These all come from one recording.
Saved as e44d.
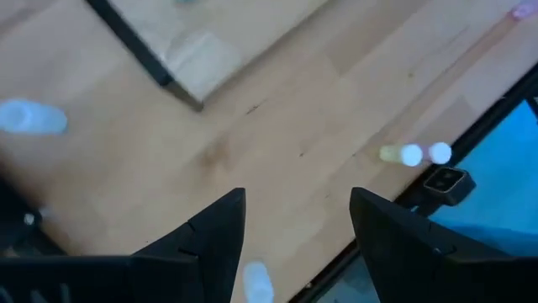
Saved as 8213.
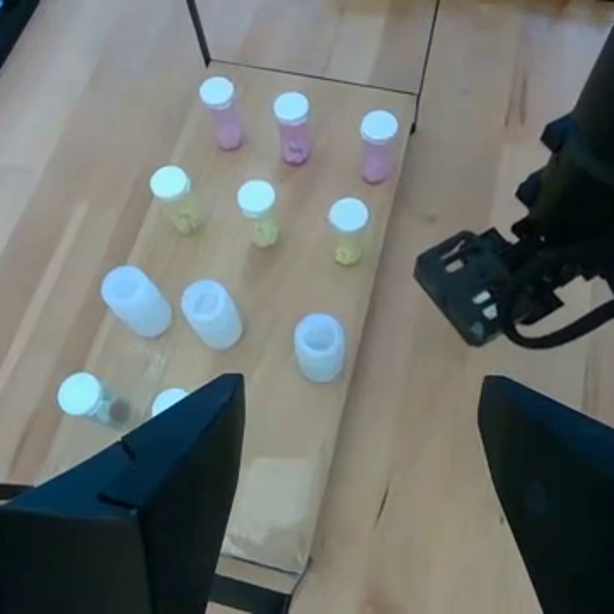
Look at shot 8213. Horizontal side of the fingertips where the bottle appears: left
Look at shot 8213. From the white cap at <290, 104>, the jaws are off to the right as seen in the photo.
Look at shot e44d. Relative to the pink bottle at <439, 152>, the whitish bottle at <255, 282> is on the left in the image.
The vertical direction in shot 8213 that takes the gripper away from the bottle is down.
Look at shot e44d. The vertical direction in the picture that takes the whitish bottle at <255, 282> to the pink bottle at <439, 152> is up.
